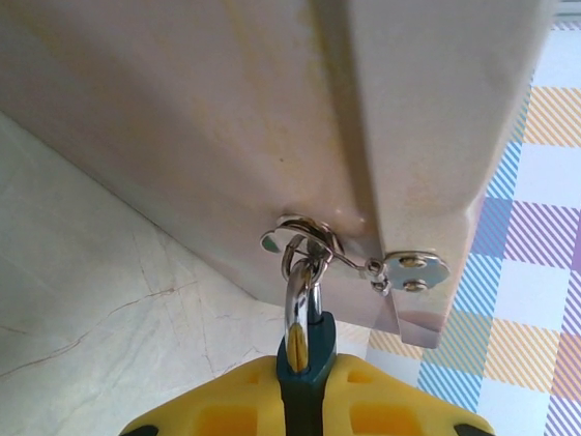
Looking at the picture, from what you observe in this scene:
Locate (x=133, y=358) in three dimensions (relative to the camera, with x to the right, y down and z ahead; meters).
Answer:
(-0.047, 0.042, 0.122)

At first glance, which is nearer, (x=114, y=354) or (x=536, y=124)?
(x=114, y=354)

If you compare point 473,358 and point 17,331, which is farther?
point 473,358

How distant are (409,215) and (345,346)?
0.381 metres

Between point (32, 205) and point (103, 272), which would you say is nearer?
point (32, 205)

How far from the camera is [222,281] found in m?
0.164

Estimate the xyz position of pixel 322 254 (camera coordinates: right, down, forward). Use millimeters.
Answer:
(7, 7, 83)

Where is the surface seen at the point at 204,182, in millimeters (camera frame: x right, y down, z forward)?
(-17, -7, 82)

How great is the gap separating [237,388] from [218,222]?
4.2 cm

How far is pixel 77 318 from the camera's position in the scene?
100 millimetres

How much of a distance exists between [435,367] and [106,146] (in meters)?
0.625

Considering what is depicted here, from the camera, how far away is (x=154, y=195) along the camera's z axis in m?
0.097

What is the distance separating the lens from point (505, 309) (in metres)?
0.577

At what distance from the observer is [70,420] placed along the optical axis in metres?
0.104

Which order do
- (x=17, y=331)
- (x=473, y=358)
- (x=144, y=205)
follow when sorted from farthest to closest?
1. (x=473, y=358)
2. (x=144, y=205)
3. (x=17, y=331)

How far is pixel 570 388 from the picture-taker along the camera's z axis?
537 millimetres

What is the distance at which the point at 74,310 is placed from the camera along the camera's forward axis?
0.326 ft

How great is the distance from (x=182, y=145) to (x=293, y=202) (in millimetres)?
22

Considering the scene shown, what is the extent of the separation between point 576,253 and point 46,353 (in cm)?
65.1

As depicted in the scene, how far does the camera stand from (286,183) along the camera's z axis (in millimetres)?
71

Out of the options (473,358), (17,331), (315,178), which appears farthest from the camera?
(473,358)

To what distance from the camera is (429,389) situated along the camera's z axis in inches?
23.53

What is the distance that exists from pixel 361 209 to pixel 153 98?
1.48 inches
